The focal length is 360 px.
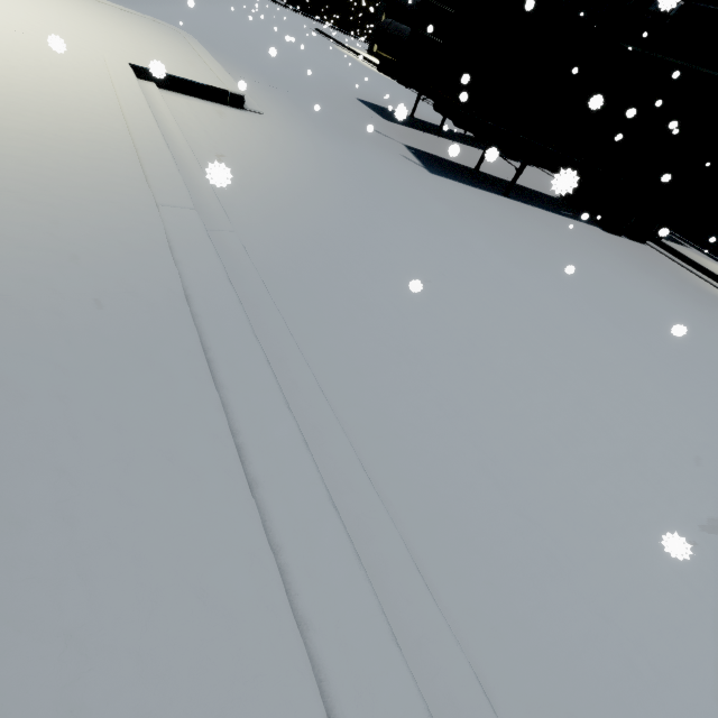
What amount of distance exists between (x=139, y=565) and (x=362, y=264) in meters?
3.72

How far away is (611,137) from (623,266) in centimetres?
366

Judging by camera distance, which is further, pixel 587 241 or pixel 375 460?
pixel 587 241

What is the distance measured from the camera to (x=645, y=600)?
2443mm

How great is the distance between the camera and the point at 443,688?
5.40ft

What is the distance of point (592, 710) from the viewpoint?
1870mm

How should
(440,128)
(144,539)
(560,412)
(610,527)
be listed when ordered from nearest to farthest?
(144,539), (610,527), (560,412), (440,128)

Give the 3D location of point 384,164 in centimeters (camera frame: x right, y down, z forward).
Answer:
(57, -439, 810)

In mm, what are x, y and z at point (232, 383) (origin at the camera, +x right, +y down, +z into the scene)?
(-759, 145, 2158)

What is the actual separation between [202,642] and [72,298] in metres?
2.07

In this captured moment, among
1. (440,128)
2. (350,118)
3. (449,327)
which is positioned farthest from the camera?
(440,128)

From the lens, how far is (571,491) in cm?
292

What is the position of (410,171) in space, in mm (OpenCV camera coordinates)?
(1206, -4441, 8484)

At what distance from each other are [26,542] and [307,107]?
36.2 feet

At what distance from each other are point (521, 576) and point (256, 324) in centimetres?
258

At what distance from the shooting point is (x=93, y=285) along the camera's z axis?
2.36 m

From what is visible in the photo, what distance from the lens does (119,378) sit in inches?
77.7

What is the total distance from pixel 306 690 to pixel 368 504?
92 cm

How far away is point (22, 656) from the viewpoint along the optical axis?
3.85ft

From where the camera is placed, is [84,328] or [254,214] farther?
[254,214]

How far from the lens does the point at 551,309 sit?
18.0ft

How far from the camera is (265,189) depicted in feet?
16.4

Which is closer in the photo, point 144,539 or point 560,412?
point 144,539
